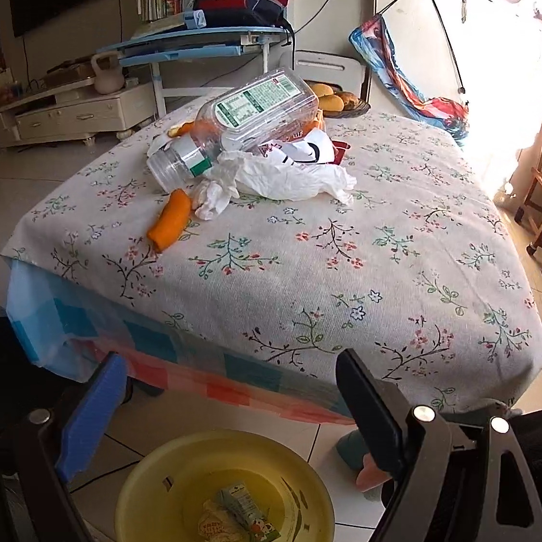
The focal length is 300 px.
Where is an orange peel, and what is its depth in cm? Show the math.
Location: (171, 221)
Endpoints: (158, 214), (184, 230)
Span in pixels = √((184 − 158)² + (230 − 214)²) = 31 px
Actual span ≈ 2.4 cm
Depth = focal length × actual span ÷ span in pixels = 300 × 2.4 ÷ 31 = 23.2 cm
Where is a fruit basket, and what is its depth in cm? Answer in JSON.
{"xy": [338, 103], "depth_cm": 40.6}
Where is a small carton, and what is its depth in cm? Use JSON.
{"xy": [248, 518], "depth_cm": 34.6}
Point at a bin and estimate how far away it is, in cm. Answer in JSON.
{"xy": [135, 493], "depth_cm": 24.4}
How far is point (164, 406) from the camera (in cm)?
54.5
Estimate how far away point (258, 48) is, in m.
0.98
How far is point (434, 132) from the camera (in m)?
0.41
